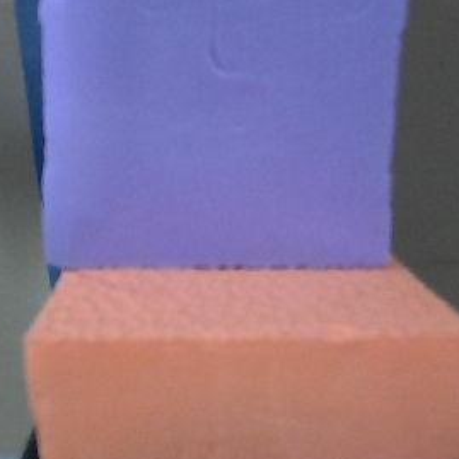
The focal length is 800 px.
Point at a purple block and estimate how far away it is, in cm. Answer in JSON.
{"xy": [224, 77], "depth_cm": 12.5}
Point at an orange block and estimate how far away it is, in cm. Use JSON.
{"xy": [249, 435], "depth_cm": 10.3}
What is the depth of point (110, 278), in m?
0.126
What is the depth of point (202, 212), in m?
0.130
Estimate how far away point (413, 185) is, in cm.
19.3
